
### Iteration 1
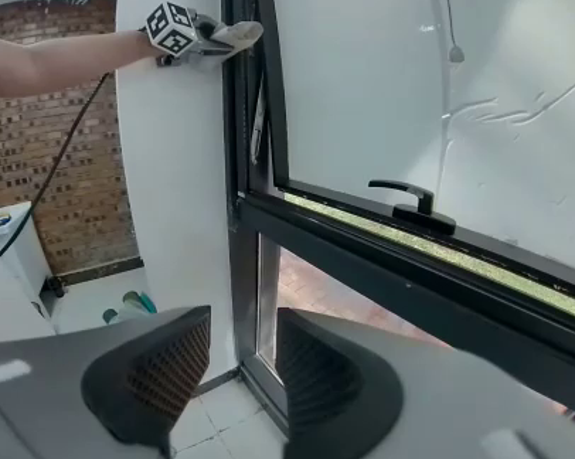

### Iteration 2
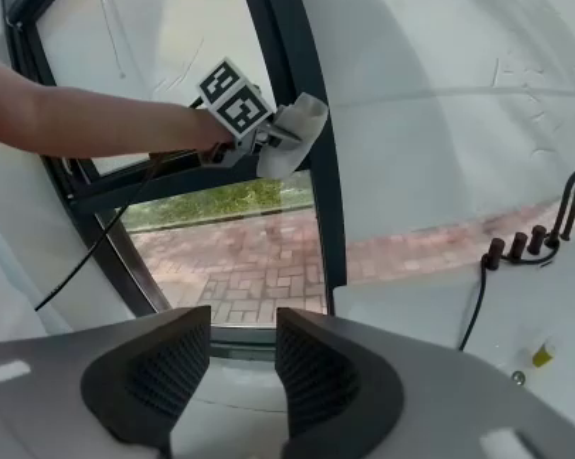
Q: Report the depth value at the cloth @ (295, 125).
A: It's roughly 354 millimeters from the lens.
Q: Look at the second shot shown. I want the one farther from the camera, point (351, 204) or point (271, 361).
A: Probably point (271, 361).
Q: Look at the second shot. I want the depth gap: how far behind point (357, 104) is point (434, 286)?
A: Roughly 135 millimeters.
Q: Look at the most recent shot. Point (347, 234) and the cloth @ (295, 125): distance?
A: Best guess: 381 millimeters.
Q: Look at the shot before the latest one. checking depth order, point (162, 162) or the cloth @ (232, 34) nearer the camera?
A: It's the cloth @ (232, 34).
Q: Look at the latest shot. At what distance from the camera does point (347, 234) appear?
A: Around 638 millimeters.
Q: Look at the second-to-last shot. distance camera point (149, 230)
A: I'd say 487 millimeters.
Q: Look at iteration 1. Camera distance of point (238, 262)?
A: It's about 678 millimeters away.
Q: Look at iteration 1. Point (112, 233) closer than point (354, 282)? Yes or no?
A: No.
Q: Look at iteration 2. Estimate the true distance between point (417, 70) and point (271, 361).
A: Looks like 1148 millimeters.
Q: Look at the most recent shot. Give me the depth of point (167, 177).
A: That's 487 millimeters.
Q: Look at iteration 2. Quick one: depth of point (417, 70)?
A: 400 millimeters from the camera.
